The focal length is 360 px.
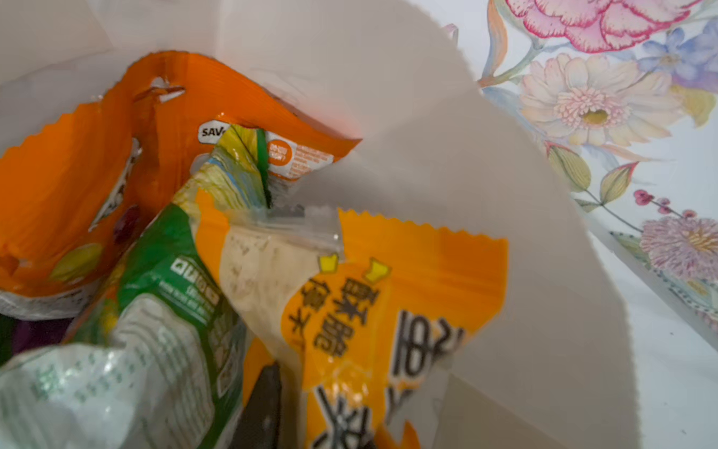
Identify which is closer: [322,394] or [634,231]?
[322,394]

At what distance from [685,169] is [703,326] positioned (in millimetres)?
195

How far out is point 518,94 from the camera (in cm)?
44.8

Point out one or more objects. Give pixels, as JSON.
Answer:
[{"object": "orange-yellow sachet", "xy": [380, 308]}]

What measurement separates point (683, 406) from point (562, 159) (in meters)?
0.26

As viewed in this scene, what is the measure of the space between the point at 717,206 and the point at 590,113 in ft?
0.48

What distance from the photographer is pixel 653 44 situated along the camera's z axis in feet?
1.17

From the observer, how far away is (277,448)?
78 millimetres

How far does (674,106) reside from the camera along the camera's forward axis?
15.14 inches

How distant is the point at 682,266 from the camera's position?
497 mm

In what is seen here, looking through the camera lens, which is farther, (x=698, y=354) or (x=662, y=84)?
(x=698, y=354)

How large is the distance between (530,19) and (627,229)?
0.27 meters

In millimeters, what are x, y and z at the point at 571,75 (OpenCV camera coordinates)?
(219, -149, 407)

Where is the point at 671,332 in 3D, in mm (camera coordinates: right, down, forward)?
(333, 105, 472)

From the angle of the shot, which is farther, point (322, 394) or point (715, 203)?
point (715, 203)

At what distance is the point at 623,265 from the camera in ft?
1.56

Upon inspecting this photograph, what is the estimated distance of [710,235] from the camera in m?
0.46

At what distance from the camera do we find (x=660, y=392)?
0.44 metres
